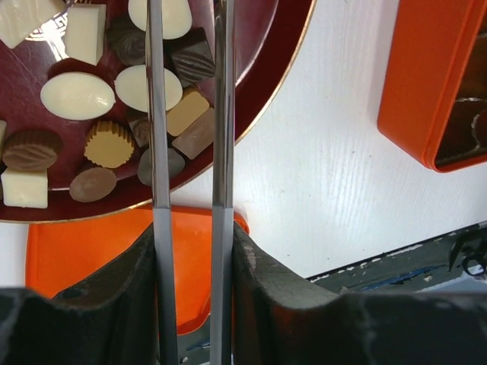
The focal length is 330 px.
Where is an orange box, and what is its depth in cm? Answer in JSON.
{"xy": [437, 70], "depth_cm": 20.1}
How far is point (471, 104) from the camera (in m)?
0.227
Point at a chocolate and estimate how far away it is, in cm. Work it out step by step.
Position in the image: (33, 146)
Opposite edges: (32, 130), (32, 171)
Span in pixels = 171 − 130 = 41 px
Physical span ≈ 2.6 cm
Distance from the camera = focal length × physical span ÷ span in pixels = 330 × 2.6 ÷ 41 = 20.9 cm
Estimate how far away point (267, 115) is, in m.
0.246
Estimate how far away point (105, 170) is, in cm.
22.0
